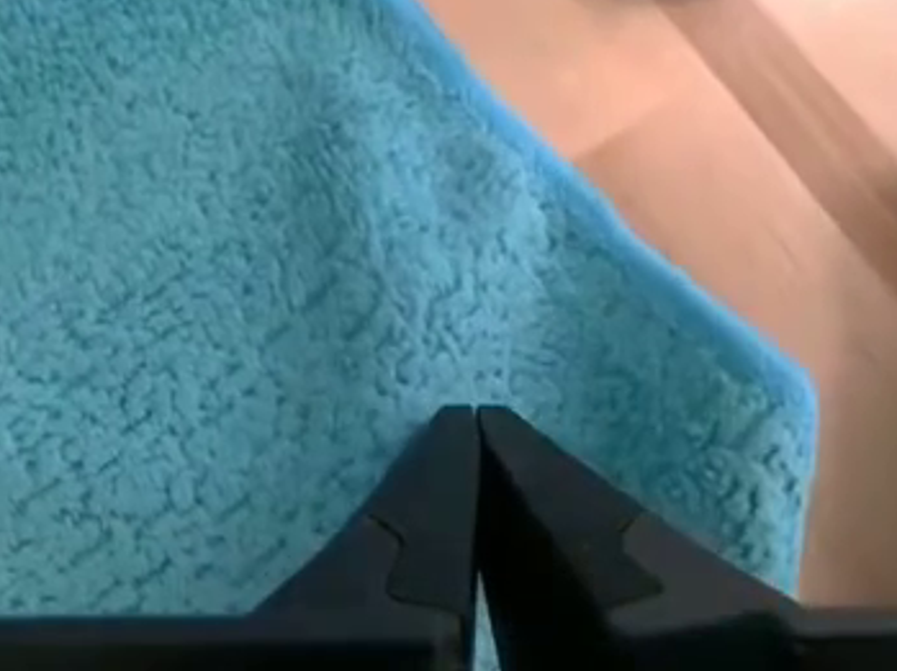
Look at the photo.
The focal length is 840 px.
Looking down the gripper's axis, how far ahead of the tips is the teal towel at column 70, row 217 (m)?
0.024 meters ahead.

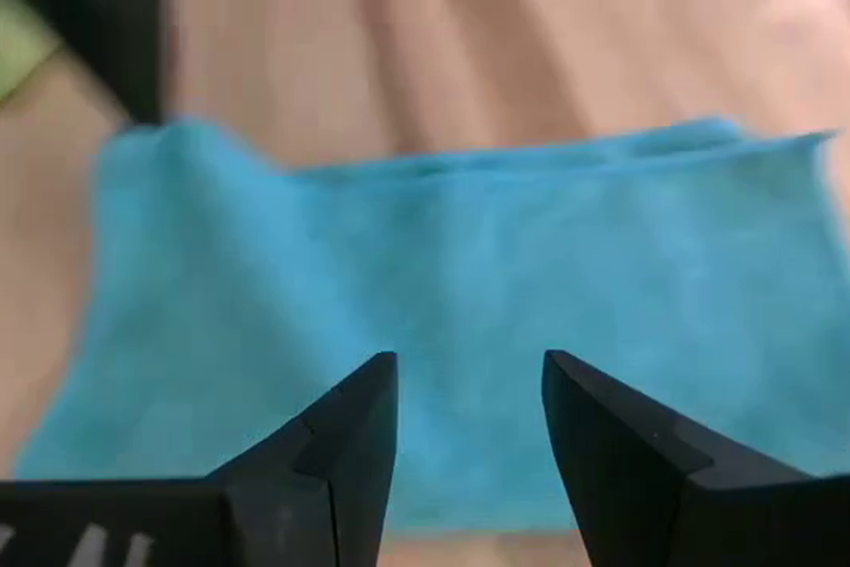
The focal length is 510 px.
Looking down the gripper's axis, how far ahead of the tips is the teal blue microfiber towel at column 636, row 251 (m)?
0.098 meters ahead.

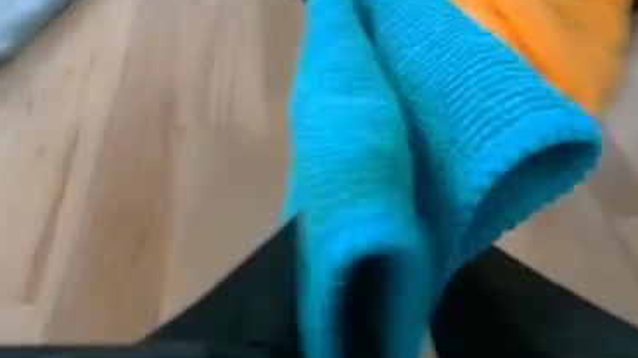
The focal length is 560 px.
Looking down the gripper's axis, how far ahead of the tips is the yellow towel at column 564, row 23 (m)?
0.291 meters ahead.

